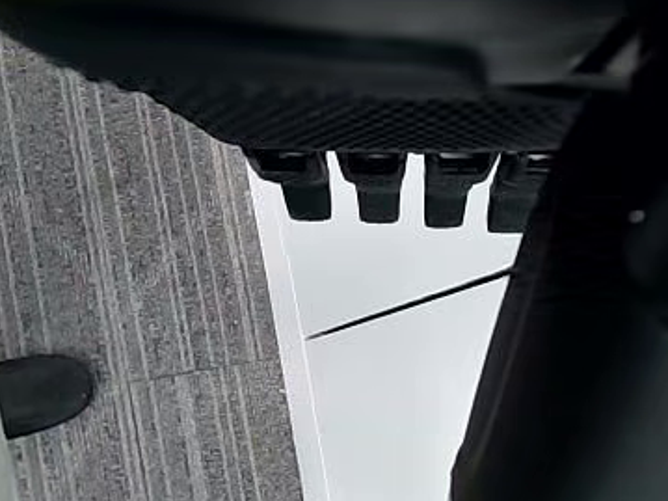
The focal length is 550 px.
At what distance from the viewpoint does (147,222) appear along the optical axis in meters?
0.620

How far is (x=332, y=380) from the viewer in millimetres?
482

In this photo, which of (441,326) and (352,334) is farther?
(352,334)

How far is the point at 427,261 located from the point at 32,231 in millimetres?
435

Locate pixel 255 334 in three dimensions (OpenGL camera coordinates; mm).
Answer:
(-85, -94, -627)

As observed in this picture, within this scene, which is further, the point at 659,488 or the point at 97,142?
the point at 97,142

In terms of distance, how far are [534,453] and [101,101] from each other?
66.4cm

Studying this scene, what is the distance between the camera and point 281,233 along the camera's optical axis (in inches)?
22.50

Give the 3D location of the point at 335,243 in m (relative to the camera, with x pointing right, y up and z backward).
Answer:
(0.003, 0.005, -0.440)

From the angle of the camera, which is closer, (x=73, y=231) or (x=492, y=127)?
(x=492, y=127)

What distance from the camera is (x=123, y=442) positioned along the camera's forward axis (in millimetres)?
563

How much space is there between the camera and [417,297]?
13.09 inches

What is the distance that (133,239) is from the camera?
611mm

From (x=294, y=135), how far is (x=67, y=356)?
0.556 metres

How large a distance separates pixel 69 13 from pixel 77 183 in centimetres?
60.4

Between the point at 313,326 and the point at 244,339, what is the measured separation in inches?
5.35

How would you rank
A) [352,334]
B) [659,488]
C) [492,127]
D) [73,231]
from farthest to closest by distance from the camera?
[73,231], [352,334], [492,127], [659,488]

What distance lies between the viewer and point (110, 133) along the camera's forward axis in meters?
0.631

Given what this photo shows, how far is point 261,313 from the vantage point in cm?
63.3

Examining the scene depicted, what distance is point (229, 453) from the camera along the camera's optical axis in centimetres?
58.9

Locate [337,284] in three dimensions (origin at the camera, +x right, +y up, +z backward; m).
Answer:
(0.004, -0.027, -0.446)

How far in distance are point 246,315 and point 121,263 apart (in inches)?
5.26

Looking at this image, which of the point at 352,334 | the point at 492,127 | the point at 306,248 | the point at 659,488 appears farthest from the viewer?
the point at 306,248
